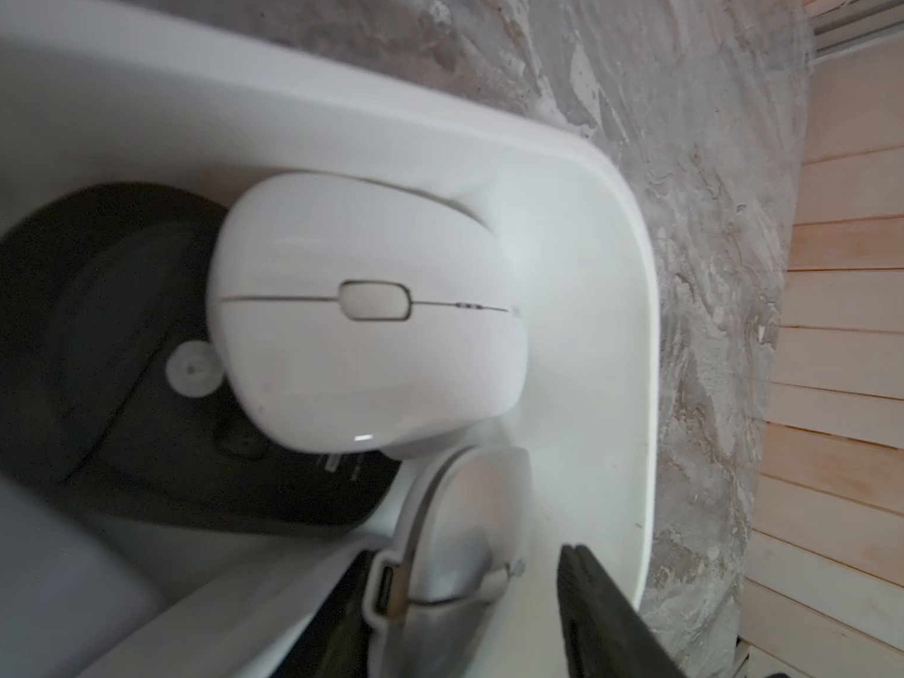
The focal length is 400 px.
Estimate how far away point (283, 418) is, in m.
0.07
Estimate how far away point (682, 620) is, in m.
0.36
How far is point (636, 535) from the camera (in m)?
0.14
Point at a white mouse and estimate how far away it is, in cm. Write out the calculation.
Pixel: (367, 327)
Opposite edges: (367, 182), (367, 450)
Apparent size = 450 - 182 = 268 px
True size ≈ 5.4 cm
Depth = focal length · true size / apparent size = 400 · 5.4 / 268 = 8.1 cm
